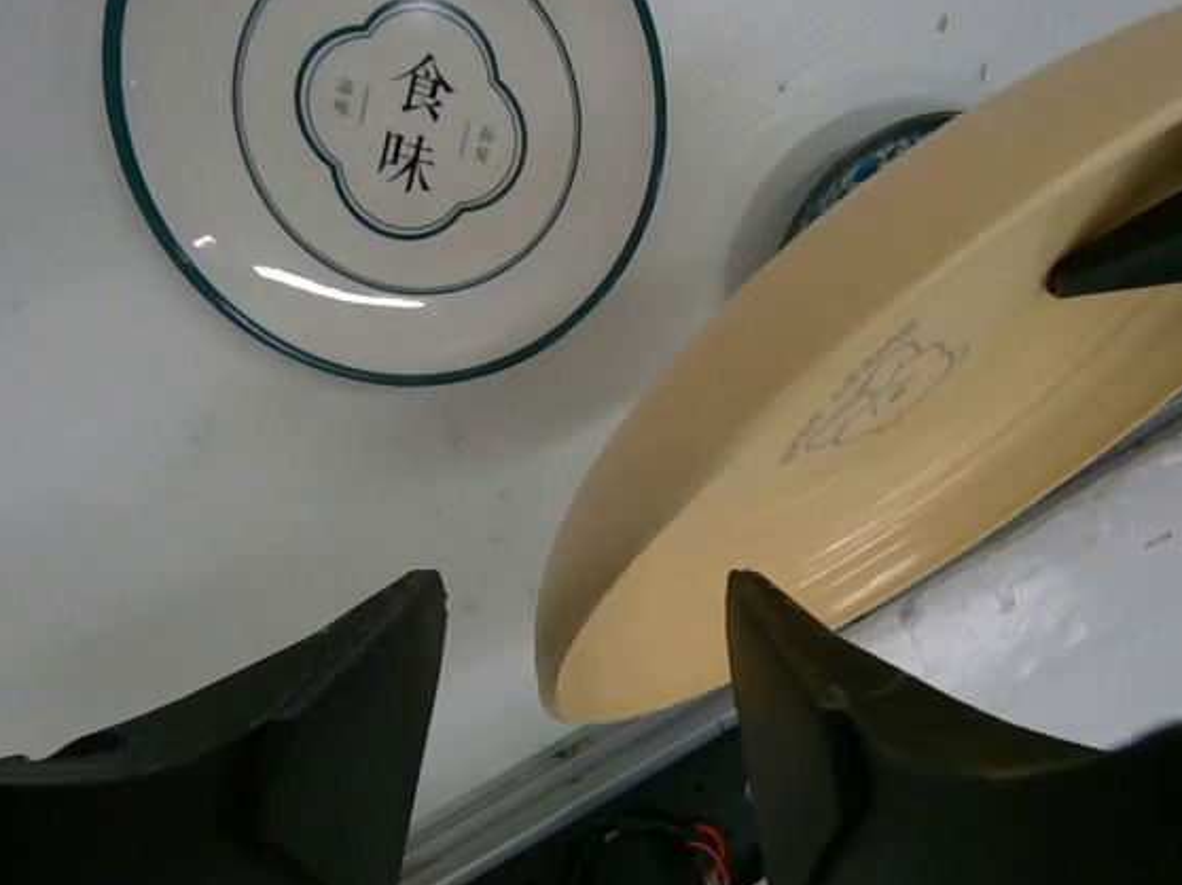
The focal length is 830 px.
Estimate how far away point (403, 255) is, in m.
0.300
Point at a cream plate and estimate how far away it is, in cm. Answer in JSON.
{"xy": [401, 174], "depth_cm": 29.1}
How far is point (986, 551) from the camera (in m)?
0.423
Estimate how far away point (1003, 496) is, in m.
0.236
